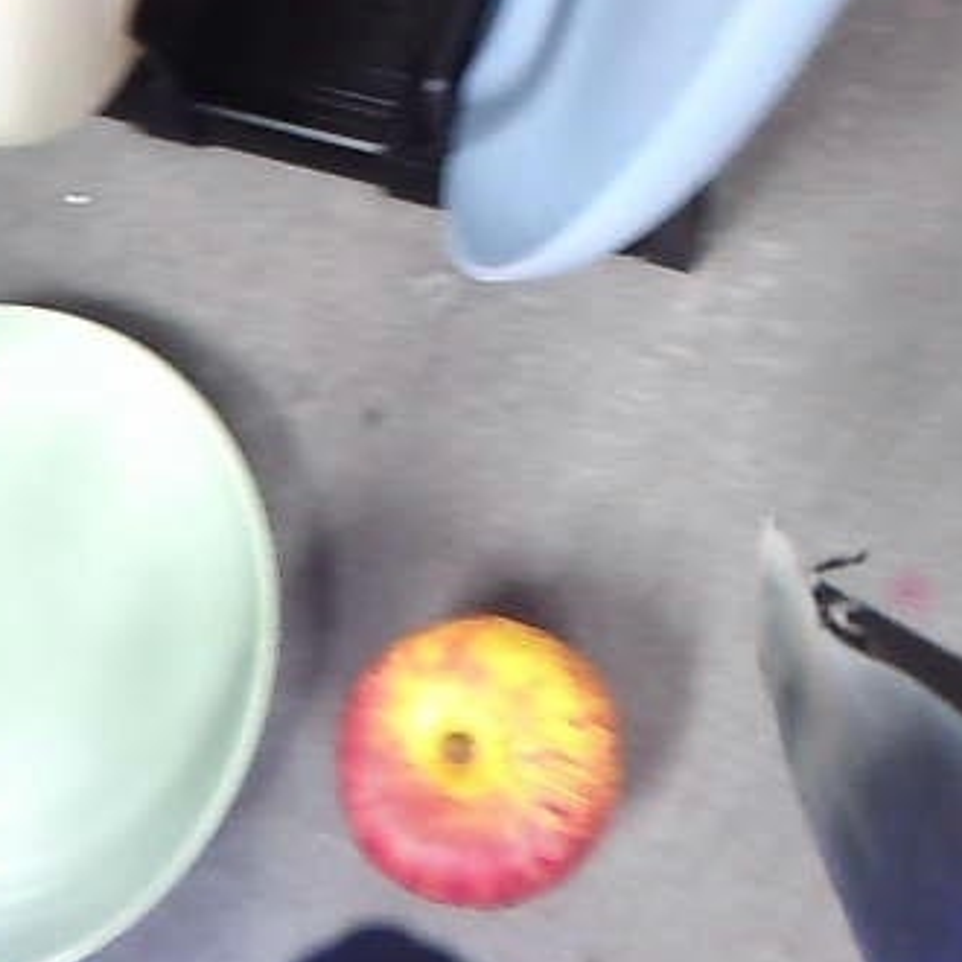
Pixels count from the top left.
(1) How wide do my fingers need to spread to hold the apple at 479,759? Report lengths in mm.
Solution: Approximately 68 mm.
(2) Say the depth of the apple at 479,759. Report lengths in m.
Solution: Somewhere near 0.313 m.
